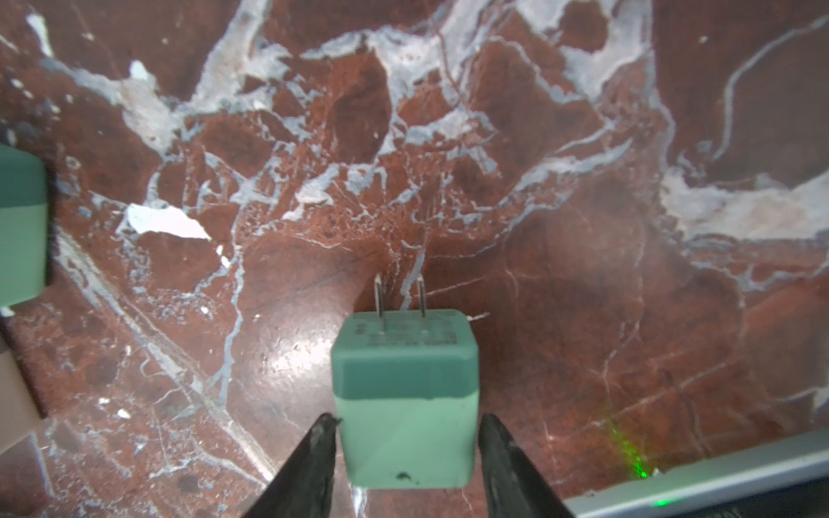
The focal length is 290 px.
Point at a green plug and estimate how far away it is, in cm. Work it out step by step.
Position in the image: (404, 357)
Opposite edges: (333, 381), (478, 381)
Size in pixels = 478 - 333 = 145 px
True size ≈ 4.0 cm
Depth = focal length · true size / size in pixels = 290 · 4.0 / 145 = 8.0 cm
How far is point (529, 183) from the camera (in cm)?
9.1
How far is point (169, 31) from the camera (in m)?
0.09
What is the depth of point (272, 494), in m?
0.06
